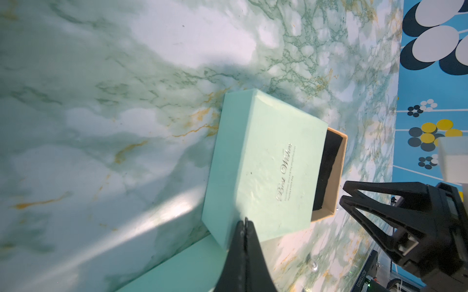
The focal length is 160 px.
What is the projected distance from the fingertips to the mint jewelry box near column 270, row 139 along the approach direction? 35mm
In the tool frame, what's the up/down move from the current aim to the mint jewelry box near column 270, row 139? up: 39mm
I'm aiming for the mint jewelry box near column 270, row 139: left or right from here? right
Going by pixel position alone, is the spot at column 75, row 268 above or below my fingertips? below
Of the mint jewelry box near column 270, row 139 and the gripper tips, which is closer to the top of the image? the mint jewelry box near column 270, row 139
